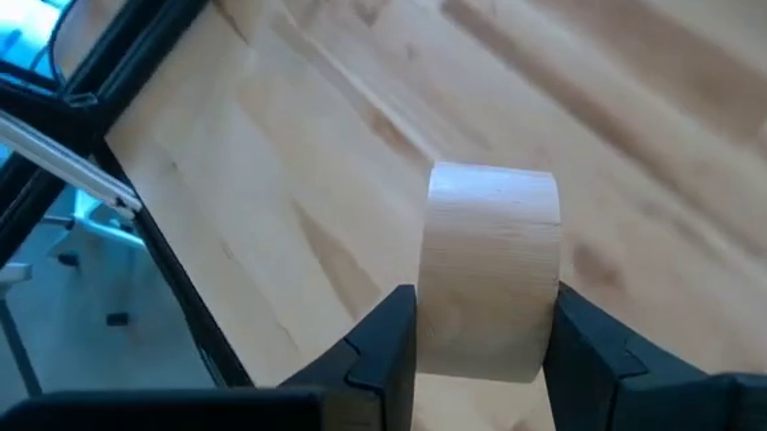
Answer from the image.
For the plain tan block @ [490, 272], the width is 0.03 m.
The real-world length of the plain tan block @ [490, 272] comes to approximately 0.05 m.
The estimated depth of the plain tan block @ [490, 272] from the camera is 0.09 m.
